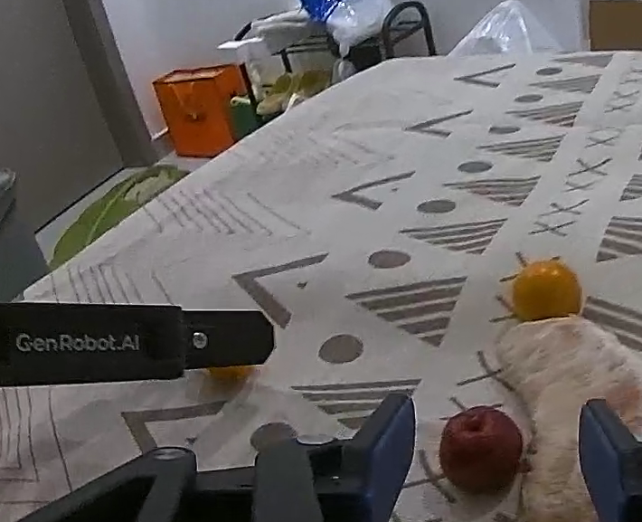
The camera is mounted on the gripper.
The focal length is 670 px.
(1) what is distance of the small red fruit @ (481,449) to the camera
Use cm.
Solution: Roughly 18.0 centimeters.
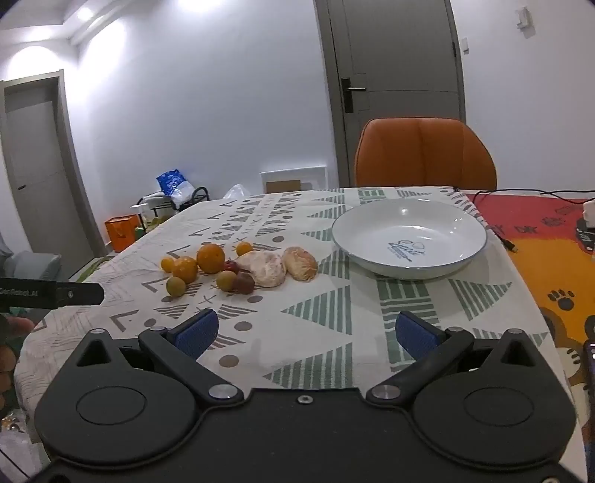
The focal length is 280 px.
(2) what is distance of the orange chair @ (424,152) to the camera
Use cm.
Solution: Roughly 81.8 centimeters.
